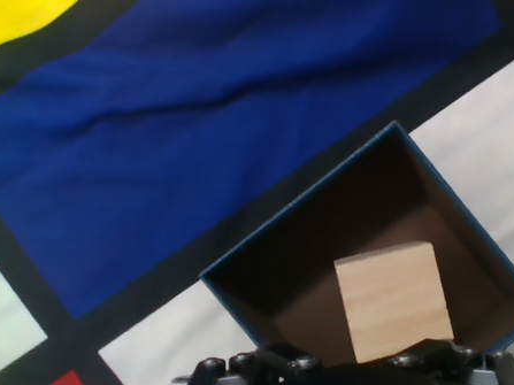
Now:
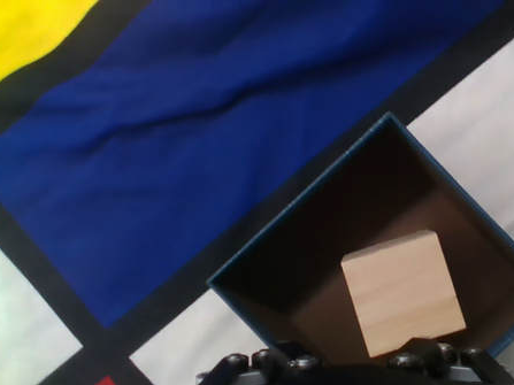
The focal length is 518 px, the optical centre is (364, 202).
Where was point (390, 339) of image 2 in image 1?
[380, 346]
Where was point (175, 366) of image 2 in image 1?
[147, 363]
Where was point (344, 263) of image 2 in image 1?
[338, 267]
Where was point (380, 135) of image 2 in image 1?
[384, 142]
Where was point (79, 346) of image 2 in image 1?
[44, 337]
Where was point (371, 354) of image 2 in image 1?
[360, 360]
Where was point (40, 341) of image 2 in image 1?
[2, 330]
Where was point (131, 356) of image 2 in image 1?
[101, 351]
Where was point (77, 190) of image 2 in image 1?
[58, 173]
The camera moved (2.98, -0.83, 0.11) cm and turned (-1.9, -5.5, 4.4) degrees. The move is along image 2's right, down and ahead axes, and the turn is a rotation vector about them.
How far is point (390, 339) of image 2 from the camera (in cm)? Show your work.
Match in image 1: (380, 346)
Lens distortion: small
Without the rotation = (380, 346) rotated by (1.9, 5.5, -4.4) degrees = (440, 325)
Disparity in x = 440 - 390 = 50 px
Pixels from centre = 440 - 364 = 76 px
Depth = (focal length × move right - pixels from centre × move ahead) / disparity = (518 × 2.98 - 76 × 0.11) / 50 = (1543.64 - 8.36) / 50 = 1535.28 / 50 = 30.7 cm
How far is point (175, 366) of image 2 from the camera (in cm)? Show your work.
Match in image 1: (147, 363)
Lens distortion: small
Without the rotation = (147, 363) rotated by (1.9, 5.5, -4.4) degrees = (217, 353)
Disparity in x = 217 - 175 = 42 px
Pixels from centre = 217 - 364 = -147 px
Depth = (focal length × move right - pixels from centre × move ahead) / disparity = (518 × 2.98 - (-147) × 0.11) / 42 = (1543.64 - (-16.17)) / 42 = 1559.81 / 42 = 37.1 cm
